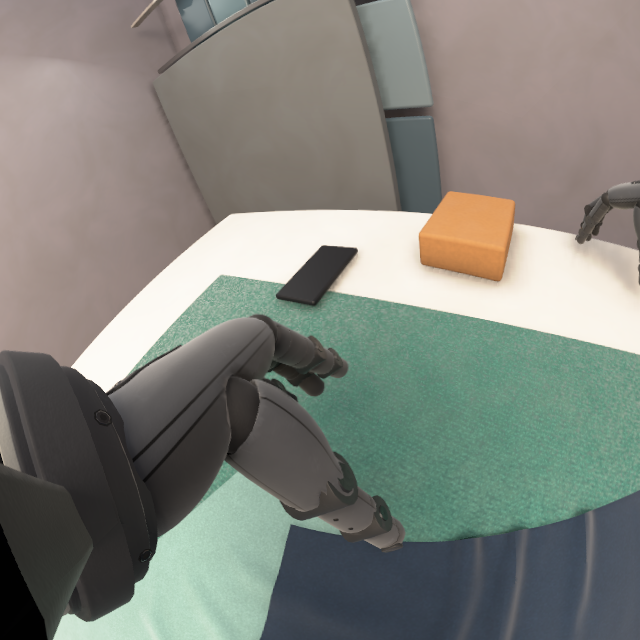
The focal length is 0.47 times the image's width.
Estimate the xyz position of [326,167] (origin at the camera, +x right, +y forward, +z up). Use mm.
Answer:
(28, 1172, 655)

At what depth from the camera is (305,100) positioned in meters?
0.966

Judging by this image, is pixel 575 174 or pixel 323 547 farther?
pixel 575 174

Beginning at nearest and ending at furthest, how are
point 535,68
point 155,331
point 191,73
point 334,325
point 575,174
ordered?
1. point 334,325
2. point 155,331
3. point 535,68
4. point 575,174
5. point 191,73

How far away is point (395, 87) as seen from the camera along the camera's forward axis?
0.854 metres

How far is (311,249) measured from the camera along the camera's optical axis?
0.519m

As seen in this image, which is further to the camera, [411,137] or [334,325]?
[411,137]

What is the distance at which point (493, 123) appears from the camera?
0.887 metres

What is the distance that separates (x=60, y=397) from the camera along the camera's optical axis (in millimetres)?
38

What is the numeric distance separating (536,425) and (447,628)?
185 millimetres

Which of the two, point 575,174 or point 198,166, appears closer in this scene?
point 575,174

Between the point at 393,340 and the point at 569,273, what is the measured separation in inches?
11.20

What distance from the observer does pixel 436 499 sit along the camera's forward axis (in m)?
0.196

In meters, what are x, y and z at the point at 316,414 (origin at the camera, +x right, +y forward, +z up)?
(-0.003, 0.285, -0.093)

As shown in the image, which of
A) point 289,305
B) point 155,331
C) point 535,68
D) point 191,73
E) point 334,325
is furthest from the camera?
point 191,73

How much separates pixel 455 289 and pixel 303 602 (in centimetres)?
37.5

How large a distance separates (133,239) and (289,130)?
1036 mm

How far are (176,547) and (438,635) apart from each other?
240 millimetres

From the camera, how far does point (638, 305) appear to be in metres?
0.237

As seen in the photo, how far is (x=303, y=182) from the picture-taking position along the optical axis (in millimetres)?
1290

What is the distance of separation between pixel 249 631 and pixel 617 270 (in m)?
0.619

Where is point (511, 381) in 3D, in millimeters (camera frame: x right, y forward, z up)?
(186, 246, -60)

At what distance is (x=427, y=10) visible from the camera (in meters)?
0.646
